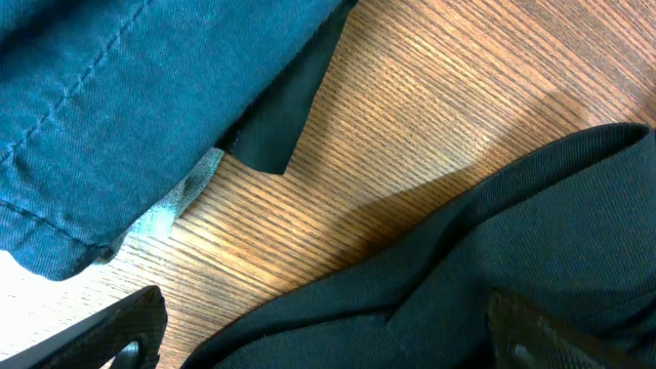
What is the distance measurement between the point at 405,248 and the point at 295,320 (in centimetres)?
5.3

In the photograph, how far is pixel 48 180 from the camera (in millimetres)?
64

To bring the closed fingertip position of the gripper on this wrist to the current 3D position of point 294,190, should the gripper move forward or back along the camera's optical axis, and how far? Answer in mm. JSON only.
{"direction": "forward", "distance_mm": 28}

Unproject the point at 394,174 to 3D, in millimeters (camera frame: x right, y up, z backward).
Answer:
(25, 4, -129)

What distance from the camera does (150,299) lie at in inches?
3.45

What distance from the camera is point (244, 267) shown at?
0.421 feet

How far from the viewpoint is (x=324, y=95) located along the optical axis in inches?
4.59

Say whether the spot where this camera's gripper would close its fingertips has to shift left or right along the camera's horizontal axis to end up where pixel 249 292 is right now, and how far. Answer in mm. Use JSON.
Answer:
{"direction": "left", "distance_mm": 30}

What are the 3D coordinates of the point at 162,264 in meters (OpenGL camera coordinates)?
(-0.062, -0.029, -0.122)

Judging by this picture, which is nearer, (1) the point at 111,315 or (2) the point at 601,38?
(1) the point at 111,315

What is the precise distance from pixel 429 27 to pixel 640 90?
99 millimetres

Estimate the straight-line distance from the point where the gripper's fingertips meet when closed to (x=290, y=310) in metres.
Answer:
0.043

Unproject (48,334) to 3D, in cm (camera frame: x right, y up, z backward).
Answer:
(-10.3, -5.5, -12.2)

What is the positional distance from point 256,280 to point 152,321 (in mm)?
46

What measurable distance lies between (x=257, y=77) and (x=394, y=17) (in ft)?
0.219

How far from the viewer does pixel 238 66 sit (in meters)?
0.068

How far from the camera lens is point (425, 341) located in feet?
0.451

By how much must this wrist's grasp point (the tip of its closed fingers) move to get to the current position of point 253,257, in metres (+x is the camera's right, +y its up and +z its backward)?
(-0.028, 0.006, -0.033)

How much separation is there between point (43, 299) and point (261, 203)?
85 millimetres

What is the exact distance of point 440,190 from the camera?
134mm

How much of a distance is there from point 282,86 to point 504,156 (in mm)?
101

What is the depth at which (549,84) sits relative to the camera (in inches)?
5.14

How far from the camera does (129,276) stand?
121 mm

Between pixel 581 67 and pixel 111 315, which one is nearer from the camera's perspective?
pixel 111 315

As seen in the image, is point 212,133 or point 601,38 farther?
point 601,38
